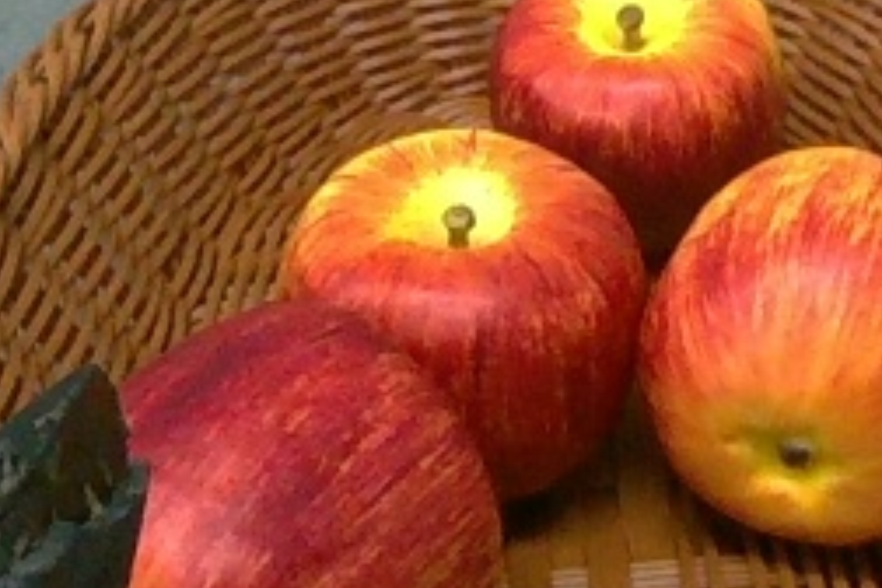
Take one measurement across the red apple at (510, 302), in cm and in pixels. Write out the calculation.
Real size ≈ 6.9 cm
Edge pixels: (355, 154), (621, 408)
Size in the image = √((621 − 355)² + (408 − 154)²) = 368 px
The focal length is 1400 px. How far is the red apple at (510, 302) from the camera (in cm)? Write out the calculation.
Depth = focal length × real size ÷ size in the image = 1400 × 6.9 ÷ 368 = 26.2 cm
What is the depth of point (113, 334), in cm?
29.5
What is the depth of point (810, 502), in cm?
24.6
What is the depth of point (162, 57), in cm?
34.7
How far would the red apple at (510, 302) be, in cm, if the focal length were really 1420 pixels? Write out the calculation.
Depth = focal length × real size ÷ size in the image = 1420 × 6.9 ÷ 368 = 26.6 cm
